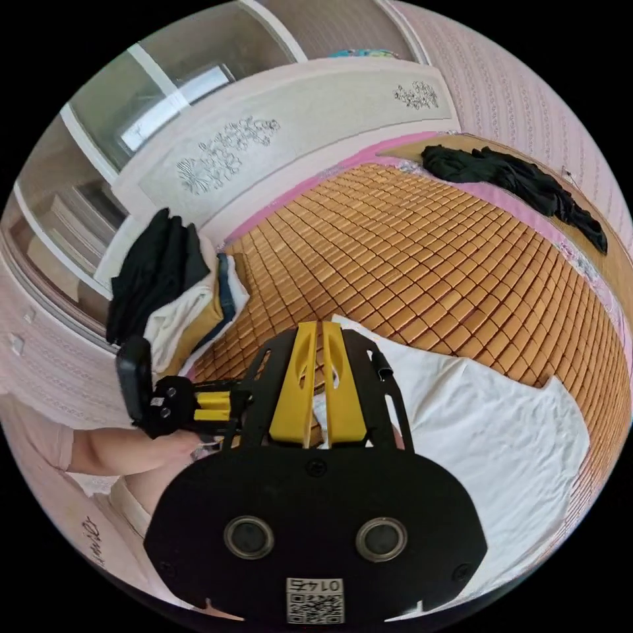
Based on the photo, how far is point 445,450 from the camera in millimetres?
137

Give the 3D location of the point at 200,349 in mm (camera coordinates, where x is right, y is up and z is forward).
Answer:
(-252, -58, 347)

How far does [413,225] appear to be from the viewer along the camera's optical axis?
303 mm

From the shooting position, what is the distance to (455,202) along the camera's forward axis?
29.4 centimetres

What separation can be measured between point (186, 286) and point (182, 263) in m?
0.042

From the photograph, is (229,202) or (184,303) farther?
(229,202)

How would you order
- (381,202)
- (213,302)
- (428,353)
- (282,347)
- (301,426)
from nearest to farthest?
(301,426), (282,347), (428,353), (213,302), (381,202)

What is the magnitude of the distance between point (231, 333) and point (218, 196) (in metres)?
0.554

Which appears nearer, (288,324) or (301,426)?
(301,426)

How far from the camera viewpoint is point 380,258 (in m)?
0.292

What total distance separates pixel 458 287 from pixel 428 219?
0.583ft

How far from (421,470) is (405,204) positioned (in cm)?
47.1

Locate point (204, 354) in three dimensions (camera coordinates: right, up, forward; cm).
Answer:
(-24.9, -6.9, 35.7)

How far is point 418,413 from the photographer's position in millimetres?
167

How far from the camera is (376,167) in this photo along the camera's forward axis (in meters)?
0.489

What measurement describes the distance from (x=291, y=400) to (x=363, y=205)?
47.1 cm

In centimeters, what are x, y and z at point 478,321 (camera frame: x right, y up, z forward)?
(20.7, 0.2, 18.4)

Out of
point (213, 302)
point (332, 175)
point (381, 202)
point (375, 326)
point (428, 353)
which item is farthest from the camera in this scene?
point (332, 175)

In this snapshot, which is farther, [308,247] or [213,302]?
[308,247]

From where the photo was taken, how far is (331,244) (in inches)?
14.09

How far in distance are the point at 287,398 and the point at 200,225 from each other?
77.5cm

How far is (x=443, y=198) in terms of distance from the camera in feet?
1.024

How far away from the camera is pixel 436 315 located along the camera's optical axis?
0.212 meters
